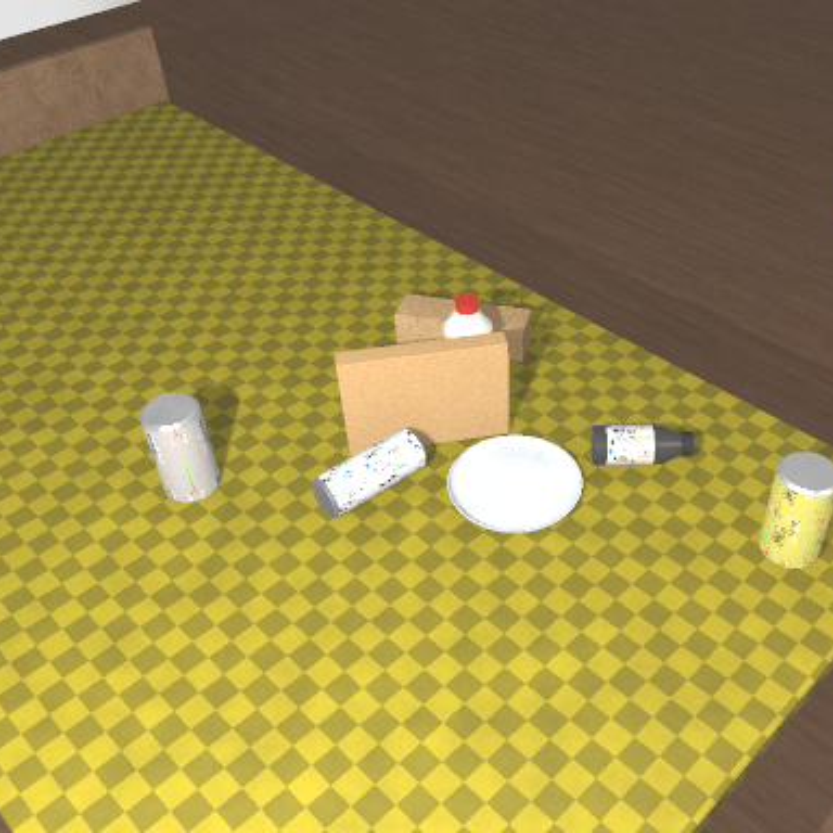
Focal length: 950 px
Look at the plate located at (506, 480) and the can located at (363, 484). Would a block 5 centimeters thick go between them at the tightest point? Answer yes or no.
No.
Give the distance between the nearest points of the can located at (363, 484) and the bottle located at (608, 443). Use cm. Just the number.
20
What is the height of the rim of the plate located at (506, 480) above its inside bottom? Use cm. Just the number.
1
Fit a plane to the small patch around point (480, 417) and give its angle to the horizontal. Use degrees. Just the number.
90
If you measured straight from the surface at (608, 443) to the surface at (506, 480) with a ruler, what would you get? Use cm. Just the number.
13
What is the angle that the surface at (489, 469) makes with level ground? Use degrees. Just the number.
0
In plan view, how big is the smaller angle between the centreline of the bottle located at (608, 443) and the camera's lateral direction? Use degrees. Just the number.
4
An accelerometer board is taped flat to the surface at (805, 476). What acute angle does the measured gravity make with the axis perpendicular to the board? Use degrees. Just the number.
1
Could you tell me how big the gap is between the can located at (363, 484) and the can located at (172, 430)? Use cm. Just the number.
12
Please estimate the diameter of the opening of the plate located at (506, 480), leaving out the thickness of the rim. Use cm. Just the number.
16
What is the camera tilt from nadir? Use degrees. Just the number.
49
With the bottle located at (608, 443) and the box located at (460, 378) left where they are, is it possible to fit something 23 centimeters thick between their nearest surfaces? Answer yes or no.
No.
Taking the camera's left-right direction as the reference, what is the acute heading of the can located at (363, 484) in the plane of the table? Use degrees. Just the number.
37
